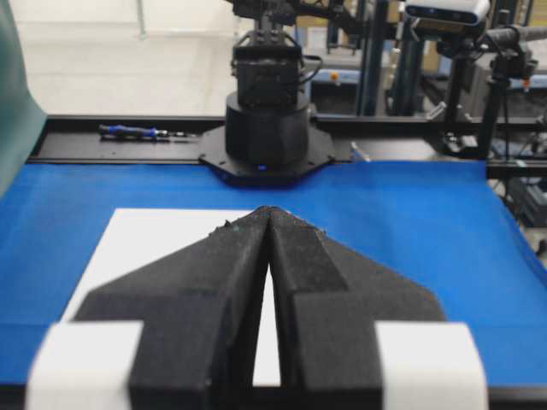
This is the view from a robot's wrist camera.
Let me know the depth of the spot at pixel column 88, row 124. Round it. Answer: Its depth is about 91 centimeters.
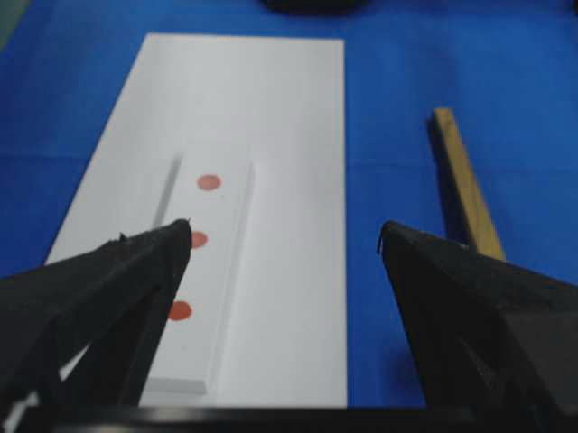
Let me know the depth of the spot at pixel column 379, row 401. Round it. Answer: Its depth is about 35 centimeters.
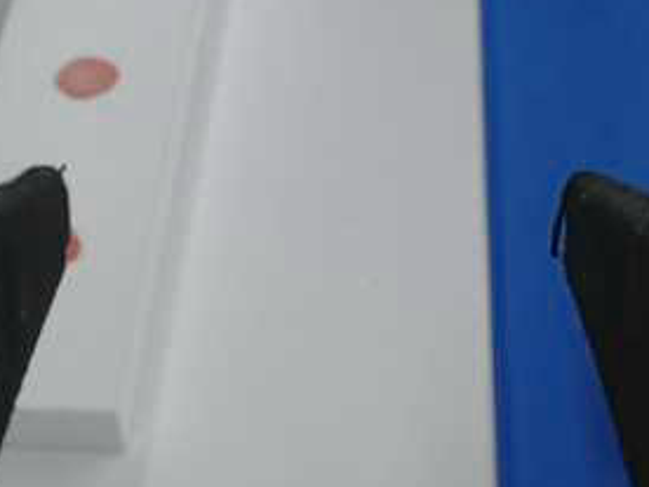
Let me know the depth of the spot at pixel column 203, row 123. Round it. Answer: Its depth is about 42 centimeters.
